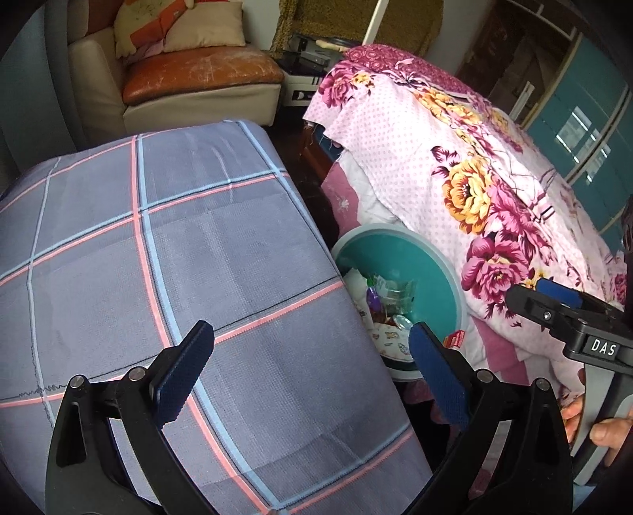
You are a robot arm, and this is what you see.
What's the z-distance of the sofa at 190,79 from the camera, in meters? 0.612m
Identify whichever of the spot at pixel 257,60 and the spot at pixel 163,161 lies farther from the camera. The spot at pixel 257,60
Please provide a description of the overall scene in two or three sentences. The photograph shows a domestic room viewed from behind a pair of dark gripper jaws, with a grey-blue checked surface in the left foreground and a round teal container holding assorted discarded items beside it. On the right is a bed covered with pink floral fabric, and a hand is partly visible holding a device. A cream and brown upholstered seat with cushions stands in the background.
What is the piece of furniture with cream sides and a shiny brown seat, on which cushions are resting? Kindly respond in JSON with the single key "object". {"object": "sofa"}
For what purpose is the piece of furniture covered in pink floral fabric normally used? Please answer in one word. Sleeping
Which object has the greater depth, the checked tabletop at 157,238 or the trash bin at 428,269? The trash bin
